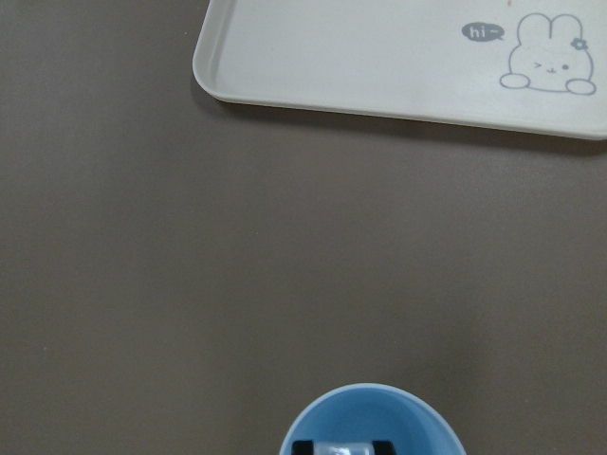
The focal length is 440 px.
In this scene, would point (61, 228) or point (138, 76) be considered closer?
point (61, 228)

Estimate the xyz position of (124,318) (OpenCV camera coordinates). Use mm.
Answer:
(-118, 60, 288)

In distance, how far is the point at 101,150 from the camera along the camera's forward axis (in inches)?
12.86

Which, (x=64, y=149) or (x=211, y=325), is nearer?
(x=211, y=325)

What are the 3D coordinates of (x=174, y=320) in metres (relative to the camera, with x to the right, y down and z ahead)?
(-0.084, 0.061, 0.283)

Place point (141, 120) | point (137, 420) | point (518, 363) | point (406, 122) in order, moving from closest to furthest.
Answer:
point (518, 363)
point (137, 420)
point (406, 122)
point (141, 120)

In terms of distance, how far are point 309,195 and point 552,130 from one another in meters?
0.16

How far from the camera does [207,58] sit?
0.33 meters

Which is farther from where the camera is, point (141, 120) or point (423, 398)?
point (141, 120)

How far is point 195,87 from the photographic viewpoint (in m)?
0.33

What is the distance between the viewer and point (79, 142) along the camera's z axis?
13.04 inches

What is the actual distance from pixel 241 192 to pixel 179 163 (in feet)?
0.17

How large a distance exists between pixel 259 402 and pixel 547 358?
0.17 m

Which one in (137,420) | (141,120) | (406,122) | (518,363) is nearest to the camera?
(518,363)

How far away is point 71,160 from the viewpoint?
0.33 meters

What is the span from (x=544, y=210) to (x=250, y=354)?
201mm

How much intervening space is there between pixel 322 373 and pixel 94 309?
158 millimetres

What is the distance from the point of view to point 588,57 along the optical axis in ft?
0.95

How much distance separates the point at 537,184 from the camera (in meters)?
0.27

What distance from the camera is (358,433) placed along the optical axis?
0.706 ft

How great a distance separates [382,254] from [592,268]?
121 mm

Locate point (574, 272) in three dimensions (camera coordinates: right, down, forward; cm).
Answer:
(15.8, 2.7, 25.7)

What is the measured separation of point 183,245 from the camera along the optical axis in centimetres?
29.6
